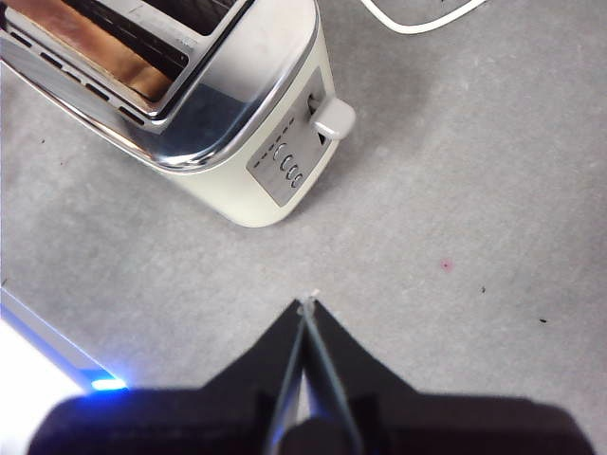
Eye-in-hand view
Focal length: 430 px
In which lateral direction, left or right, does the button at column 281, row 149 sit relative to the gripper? To bring the tool in line with the button at column 281, row 149, nudge it left.
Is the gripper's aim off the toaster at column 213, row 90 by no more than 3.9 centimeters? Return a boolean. False
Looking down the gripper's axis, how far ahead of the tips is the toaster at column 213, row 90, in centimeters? The forward distance from the fingertips along the gripper's axis to the toaster at column 213, row 90 is 15.3 centimeters.
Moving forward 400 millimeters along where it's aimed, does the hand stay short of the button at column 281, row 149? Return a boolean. False
